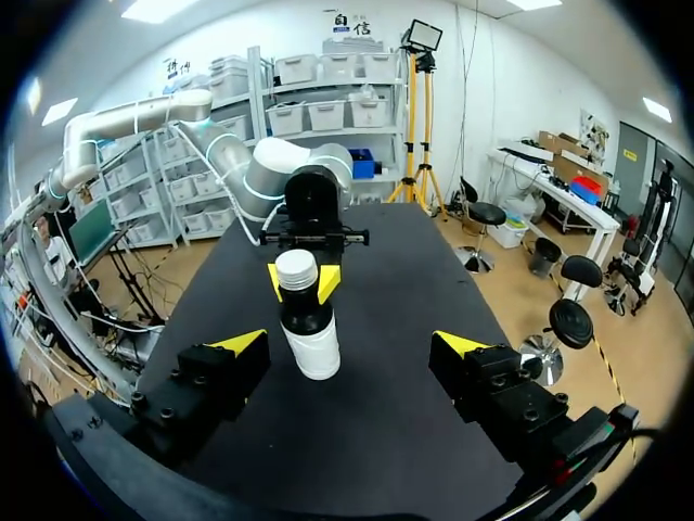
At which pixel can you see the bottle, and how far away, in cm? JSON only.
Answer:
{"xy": [309, 331], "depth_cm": 22.8}

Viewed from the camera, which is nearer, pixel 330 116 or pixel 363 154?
pixel 330 116

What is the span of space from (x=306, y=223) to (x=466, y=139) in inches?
99.30

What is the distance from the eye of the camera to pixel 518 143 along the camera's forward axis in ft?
4.968

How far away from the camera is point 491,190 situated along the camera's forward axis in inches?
89.56

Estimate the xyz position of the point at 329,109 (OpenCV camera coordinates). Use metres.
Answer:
(-0.173, -1.105, 1.443)

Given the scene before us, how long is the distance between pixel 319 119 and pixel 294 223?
157.5 cm

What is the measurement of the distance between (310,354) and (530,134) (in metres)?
3.313

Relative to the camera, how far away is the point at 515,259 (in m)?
1.734

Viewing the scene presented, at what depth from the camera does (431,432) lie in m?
0.224

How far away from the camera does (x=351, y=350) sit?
0.346 meters

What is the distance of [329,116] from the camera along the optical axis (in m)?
1.487

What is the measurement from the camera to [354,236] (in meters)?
0.289

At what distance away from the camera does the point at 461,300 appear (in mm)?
416

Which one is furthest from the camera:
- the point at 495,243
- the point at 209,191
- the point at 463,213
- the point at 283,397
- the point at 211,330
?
the point at 463,213

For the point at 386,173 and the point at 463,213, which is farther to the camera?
the point at 463,213

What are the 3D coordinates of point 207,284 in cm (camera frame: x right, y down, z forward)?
(-35.0, 6.7, 47.1)

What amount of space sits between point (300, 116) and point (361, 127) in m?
0.479
